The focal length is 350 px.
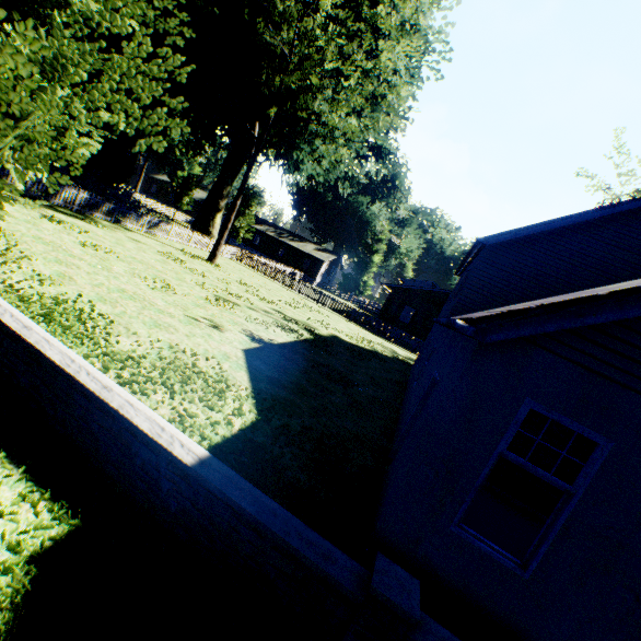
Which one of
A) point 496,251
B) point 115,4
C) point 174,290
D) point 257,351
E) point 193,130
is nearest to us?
point 115,4

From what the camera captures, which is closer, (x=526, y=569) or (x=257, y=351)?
(x=526, y=569)

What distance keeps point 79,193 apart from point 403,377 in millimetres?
20132

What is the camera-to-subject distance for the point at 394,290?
3650cm

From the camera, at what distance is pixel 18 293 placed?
276 inches

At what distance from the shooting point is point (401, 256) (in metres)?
73.9

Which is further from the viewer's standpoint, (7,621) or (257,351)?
(257,351)

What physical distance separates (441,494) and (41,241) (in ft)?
43.8

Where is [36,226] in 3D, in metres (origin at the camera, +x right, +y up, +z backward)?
(-10.41, 3.44, -12.37)

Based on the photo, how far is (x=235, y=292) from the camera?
18.8m

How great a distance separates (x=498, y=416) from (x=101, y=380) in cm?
504

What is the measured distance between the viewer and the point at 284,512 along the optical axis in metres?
3.57

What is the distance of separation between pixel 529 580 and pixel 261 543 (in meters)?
3.64

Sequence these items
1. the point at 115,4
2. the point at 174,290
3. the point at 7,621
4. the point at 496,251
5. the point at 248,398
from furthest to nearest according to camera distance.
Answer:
the point at 496,251 > the point at 174,290 > the point at 248,398 > the point at 115,4 > the point at 7,621

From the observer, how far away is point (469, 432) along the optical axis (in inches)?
190

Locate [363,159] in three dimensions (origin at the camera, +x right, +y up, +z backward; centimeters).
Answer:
(586, 2230, -4773)

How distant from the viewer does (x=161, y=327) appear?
899 cm

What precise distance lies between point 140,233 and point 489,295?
21.2 meters

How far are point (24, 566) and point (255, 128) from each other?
87.5 feet

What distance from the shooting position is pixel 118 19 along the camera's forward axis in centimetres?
305

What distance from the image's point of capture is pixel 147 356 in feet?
23.5

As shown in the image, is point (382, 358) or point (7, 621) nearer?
point (7, 621)

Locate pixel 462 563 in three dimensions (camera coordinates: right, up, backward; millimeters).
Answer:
(1892, -3262, -4883)
